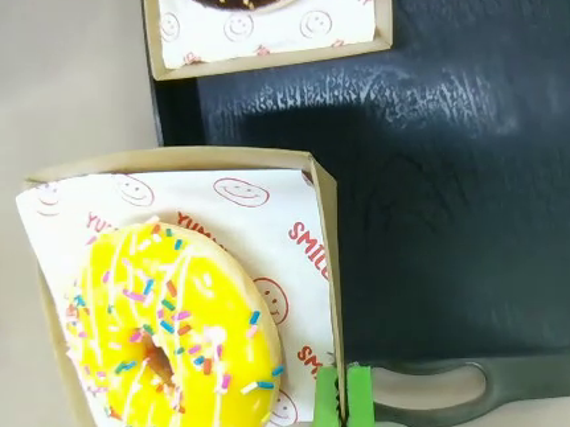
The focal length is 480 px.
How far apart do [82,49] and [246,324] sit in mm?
256

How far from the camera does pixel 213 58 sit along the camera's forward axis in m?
0.258

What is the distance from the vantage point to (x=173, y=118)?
27.6 cm

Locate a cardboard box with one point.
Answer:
(328, 229)

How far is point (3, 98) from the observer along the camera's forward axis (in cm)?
33.0

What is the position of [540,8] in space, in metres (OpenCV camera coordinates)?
(0.137, -0.119, 0.224)

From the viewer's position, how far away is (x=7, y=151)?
34.1 centimetres

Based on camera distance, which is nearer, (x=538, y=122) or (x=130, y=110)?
(x=538, y=122)

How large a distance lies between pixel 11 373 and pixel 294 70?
0.401 metres

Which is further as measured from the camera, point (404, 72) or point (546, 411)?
point (546, 411)

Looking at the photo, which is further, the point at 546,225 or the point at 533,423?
the point at 533,423

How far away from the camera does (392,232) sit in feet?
0.917

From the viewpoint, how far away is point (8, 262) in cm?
37.2

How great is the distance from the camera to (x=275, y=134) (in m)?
0.281

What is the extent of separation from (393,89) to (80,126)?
0.703 feet

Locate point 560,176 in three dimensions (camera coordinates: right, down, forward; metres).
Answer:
(0.158, -0.025, 0.245)

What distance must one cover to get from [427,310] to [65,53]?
0.304 m

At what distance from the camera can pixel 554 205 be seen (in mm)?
251
